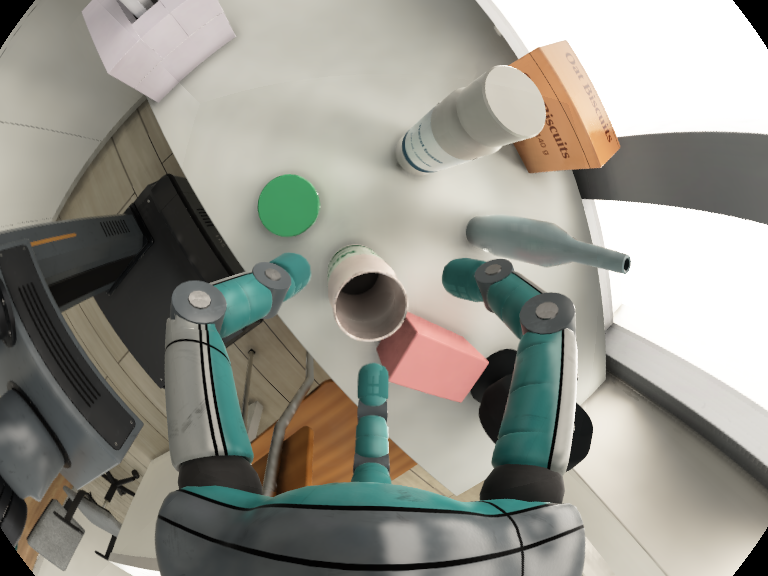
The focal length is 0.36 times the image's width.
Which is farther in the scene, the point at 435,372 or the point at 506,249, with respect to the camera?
the point at 435,372

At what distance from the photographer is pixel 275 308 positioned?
0.10 meters

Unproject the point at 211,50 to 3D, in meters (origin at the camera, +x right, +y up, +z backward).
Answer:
(-0.164, 0.226, -0.150)

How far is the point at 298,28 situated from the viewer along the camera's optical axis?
167mm

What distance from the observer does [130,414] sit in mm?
216

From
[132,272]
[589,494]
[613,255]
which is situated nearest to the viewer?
[613,255]

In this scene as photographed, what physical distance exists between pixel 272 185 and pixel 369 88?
12.6cm

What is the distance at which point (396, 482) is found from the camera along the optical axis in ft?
4.23

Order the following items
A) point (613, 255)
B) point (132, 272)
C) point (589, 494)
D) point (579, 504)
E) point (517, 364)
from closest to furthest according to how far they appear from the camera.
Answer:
point (517, 364) → point (613, 255) → point (589, 494) → point (579, 504) → point (132, 272)

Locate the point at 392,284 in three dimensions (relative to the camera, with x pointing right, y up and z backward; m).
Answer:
(0.006, 0.003, -0.198)

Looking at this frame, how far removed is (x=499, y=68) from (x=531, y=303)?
10.2cm

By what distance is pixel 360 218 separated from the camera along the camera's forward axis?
234 mm

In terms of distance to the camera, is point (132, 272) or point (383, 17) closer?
point (383, 17)

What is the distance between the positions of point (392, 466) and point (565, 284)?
60.9cm

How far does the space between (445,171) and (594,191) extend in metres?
0.22

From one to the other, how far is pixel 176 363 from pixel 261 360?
3.321 ft

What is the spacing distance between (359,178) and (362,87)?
89 millimetres

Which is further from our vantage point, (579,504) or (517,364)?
(579,504)

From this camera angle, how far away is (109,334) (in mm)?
758

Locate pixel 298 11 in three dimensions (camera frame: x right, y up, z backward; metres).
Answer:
(-0.085, 0.273, -0.160)

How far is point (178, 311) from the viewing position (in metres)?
0.06

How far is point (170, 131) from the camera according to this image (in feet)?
0.56

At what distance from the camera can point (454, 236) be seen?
25.6 cm
